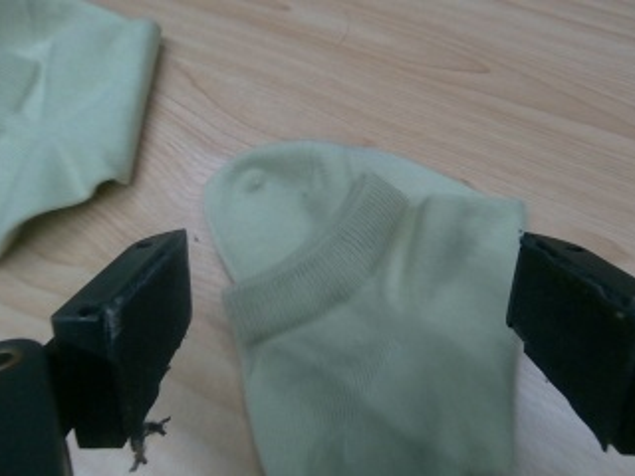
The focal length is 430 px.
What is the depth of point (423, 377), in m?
0.111
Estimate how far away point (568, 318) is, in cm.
7.7
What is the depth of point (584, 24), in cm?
19.4
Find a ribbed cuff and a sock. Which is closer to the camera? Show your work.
Ribbed cuff: at (282, 296), depth ~ 13.2 cm
Sock: at (42, 62), depth ~ 18.4 cm
Comparison: 13.2 < 18.4
Closer to the camera: ribbed cuff
